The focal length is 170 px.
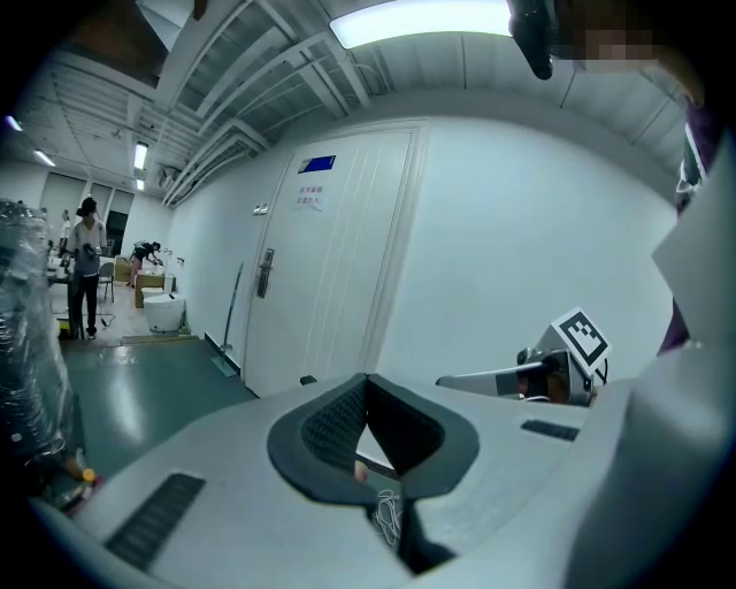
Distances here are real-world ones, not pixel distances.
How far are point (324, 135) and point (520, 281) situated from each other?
1596 millimetres

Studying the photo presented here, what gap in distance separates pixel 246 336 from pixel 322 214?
107.2 cm

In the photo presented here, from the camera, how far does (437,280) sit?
2.447 feet

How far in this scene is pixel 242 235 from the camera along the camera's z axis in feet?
4.41

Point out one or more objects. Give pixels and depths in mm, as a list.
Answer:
- door [332,265]: 935 mm

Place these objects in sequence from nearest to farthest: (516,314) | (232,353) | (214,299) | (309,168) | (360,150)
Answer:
1. (516,314)
2. (360,150)
3. (309,168)
4. (232,353)
5. (214,299)

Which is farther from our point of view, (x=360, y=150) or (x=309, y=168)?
(x=309, y=168)

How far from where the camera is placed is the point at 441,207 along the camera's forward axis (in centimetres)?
75.3

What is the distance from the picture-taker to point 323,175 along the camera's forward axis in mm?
998

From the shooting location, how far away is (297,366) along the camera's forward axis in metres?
0.99

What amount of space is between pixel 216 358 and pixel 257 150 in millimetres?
2211

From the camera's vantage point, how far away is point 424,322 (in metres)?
0.75

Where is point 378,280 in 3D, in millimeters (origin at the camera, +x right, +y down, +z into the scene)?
(59, -60, 845)

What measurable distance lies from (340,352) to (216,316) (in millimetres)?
1511

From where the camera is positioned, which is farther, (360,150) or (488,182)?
(360,150)

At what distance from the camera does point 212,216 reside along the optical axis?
1697 millimetres

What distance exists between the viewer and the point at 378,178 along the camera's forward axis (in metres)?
0.87

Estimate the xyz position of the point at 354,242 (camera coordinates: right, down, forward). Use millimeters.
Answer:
(-64, -266, 899)
